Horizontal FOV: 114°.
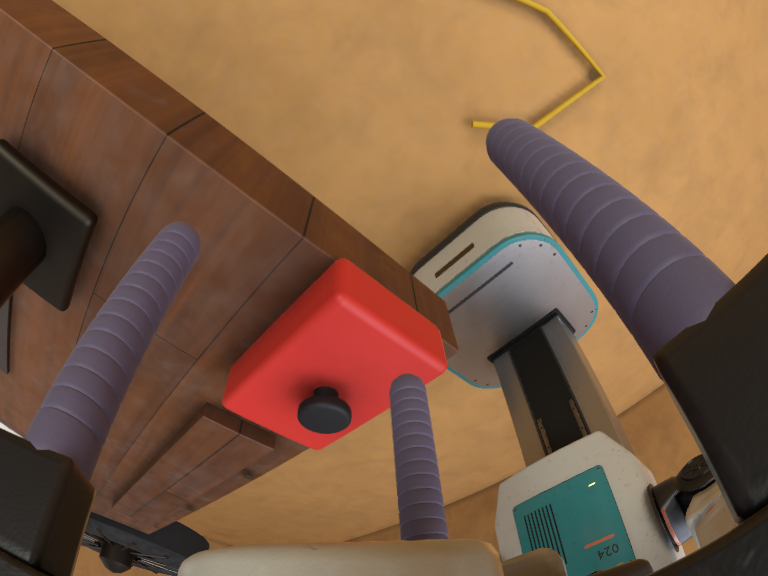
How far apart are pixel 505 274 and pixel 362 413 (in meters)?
0.729

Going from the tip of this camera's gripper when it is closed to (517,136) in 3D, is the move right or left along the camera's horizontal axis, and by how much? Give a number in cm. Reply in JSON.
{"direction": "right", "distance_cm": 4.2}

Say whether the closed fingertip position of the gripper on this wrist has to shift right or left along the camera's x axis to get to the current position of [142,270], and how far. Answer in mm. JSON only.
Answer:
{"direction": "left", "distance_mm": 60}

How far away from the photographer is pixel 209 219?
0.273 meters

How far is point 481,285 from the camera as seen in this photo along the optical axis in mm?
983

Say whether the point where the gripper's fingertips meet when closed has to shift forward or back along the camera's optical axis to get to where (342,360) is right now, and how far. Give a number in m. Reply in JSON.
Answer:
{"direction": "forward", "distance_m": 0.152}

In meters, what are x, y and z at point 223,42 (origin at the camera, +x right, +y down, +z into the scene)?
(-0.413, -0.632, 0.797)

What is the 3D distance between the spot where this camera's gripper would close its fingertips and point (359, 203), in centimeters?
99.7

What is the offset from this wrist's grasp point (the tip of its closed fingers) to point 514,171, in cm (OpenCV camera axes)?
(4.0, -2.0, -5.3)

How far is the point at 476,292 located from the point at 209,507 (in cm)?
278.1

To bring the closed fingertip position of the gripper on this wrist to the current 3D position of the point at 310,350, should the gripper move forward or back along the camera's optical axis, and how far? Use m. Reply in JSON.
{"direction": "forward", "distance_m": 0.143}

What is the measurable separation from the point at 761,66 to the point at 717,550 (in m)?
1.794

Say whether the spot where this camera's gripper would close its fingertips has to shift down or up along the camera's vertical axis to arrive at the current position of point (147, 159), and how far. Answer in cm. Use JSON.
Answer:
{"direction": "up", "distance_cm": 8.7}

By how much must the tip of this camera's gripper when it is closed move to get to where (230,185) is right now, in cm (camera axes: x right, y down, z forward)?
(-10.4, -6.6, 11.8)

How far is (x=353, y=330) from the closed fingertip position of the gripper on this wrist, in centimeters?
14.0

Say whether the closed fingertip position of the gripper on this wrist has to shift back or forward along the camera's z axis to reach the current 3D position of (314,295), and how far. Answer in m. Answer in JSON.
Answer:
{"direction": "forward", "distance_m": 0.148}

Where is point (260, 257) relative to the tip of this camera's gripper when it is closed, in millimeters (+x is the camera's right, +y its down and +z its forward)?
(-91, -16, 156)

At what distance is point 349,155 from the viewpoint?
1.018 m

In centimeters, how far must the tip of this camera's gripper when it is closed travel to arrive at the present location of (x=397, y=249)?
107.4

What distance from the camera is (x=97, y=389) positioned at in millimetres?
65
